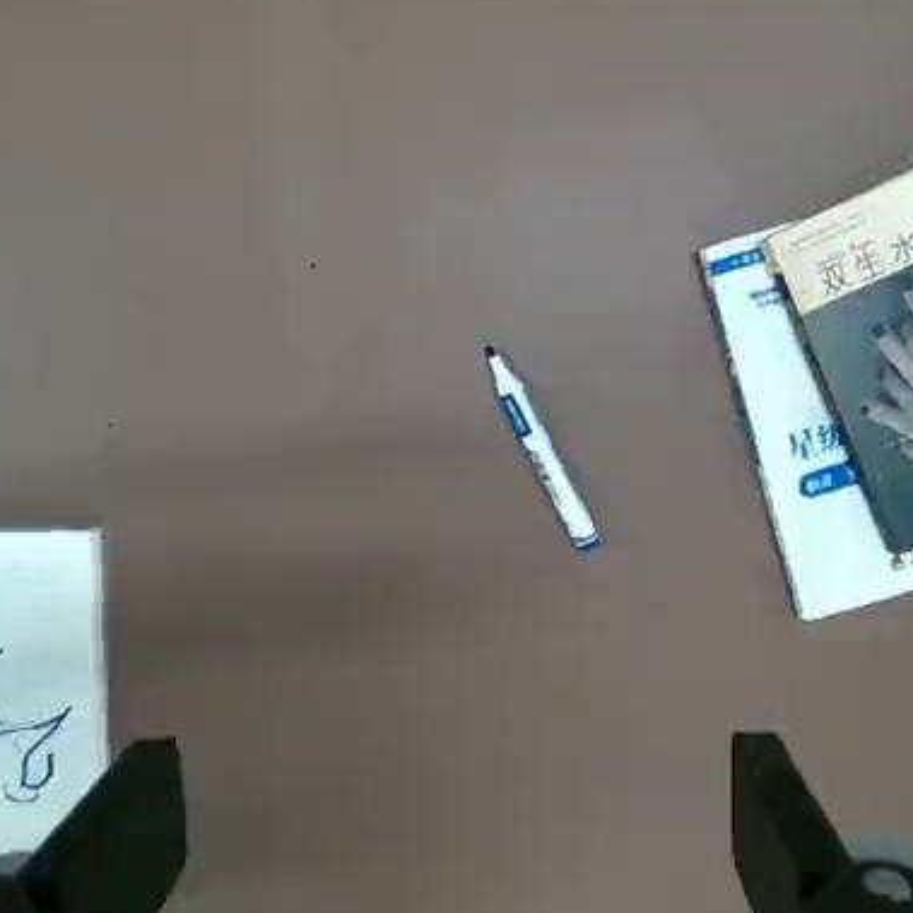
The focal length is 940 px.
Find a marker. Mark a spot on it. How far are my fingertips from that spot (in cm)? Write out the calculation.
Where the fingertips would meet: at (465, 740), depth ≈ 15.6 cm
Marker: at (538, 444), depth ≈ 55.9 cm
Ahead = object depth - fingertip depth = 55.9 - 15.6 = 40.3 cm
Right of the fingertips ≈ 2.2 cm
Down from the fingertips ≈ -3.6 cm
Straight-line distance = √(ahead² + right² + down²) = √(40.3² + 2.2² + (-3.6)²) = 40.5 cm
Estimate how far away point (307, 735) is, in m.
0.581
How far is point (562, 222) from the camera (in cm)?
56.0
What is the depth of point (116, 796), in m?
0.121
